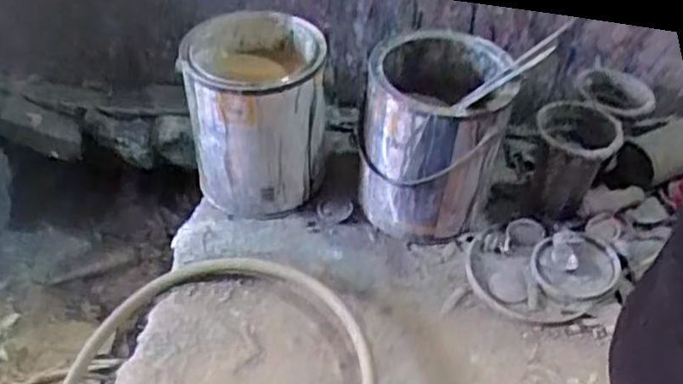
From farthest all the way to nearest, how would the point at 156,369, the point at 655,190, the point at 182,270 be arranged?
the point at 655,190, the point at 182,270, the point at 156,369

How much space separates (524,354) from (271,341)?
0.268 m

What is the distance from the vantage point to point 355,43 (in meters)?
0.931

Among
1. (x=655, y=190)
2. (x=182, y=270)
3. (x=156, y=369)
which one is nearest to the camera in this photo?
(x=156, y=369)

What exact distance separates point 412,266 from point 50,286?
26.61 inches

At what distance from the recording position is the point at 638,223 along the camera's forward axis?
0.871 m

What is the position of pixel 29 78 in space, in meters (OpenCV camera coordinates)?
(-0.508, -0.185, 1.119)

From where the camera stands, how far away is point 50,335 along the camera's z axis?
1022 mm

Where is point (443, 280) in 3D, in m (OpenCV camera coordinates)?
(0.120, 0.103, 0.809)

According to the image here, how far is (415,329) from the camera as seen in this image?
0.746m

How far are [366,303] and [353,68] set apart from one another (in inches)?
14.03

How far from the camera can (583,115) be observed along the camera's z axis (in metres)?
0.817

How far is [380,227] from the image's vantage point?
0.845 metres

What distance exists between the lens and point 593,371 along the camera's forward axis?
72.0 cm

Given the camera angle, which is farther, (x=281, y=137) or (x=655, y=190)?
(x=655, y=190)

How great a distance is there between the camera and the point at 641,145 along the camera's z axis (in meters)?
0.883

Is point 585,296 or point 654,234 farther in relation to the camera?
point 654,234

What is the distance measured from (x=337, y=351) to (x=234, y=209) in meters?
0.242

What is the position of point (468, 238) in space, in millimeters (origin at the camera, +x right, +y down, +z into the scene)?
(154, 56, 834)

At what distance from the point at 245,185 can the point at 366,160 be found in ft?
0.515

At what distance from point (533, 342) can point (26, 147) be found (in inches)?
33.17

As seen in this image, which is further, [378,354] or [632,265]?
[632,265]

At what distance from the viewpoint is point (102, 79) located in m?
1.047
